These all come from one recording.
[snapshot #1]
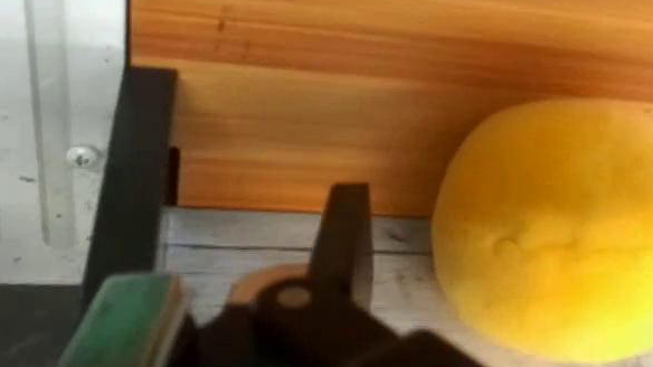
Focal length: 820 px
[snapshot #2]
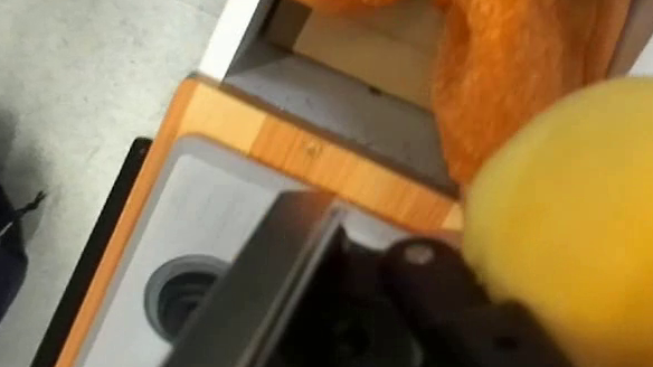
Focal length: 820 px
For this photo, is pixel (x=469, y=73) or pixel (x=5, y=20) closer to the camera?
Pixel (x=469, y=73).

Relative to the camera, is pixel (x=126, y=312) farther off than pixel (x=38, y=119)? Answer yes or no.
No.

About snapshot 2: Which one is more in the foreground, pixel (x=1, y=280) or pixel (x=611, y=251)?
Pixel (x=611, y=251).

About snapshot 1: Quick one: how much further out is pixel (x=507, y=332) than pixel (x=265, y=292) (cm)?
7.1 centimeters.

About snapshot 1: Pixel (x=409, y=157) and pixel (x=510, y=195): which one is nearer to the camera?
Pixel (x=510, y=195).

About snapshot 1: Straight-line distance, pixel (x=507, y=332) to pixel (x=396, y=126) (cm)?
5.7 centimeters.

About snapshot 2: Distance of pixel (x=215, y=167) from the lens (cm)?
35.6 centimeters.

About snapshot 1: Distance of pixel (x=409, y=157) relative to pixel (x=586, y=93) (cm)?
4.8 centimeters.

